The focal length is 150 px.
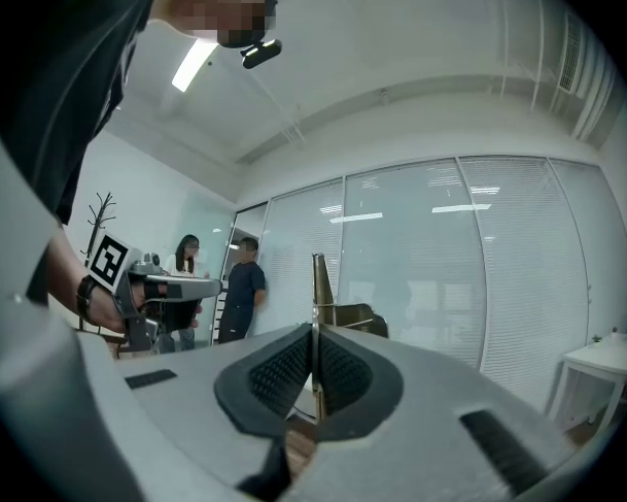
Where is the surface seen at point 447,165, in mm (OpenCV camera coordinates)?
(1232, -782, 1057)

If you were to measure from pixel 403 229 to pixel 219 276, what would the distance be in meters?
2.644

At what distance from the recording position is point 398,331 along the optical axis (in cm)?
93.2

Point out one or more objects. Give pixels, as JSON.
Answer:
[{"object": "strip", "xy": [318, 282]}]

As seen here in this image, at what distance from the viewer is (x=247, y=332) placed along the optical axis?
1620 mm

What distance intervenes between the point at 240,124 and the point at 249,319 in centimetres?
303.1

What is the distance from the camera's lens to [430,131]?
3.960 feet

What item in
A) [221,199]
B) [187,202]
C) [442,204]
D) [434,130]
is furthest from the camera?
[221,199]

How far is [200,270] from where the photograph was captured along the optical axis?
2087 mm

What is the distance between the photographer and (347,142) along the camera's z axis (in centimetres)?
175.7

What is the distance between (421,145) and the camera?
48.59 inches

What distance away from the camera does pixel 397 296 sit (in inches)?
39.90

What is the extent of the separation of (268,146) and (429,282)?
3.231 m

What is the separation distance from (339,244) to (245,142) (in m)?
2.683

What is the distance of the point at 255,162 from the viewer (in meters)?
2.946

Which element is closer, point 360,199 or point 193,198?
point 360,199

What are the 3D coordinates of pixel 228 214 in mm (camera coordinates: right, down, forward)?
(-1535, -648, 2543)

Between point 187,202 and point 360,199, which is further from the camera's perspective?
point 187,202
